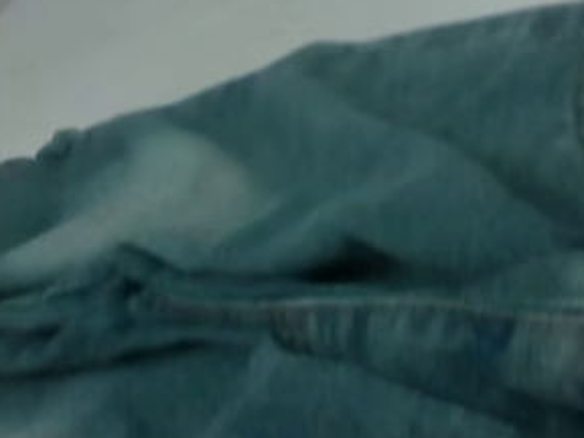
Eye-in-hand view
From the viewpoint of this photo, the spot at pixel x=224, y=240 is 0.446 m away.
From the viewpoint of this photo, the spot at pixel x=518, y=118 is 0.413 m away.
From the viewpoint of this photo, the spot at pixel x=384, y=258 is 0.374 m away.
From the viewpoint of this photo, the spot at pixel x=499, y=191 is 0.359 m away.
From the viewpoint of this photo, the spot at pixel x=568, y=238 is 0.325 m away.
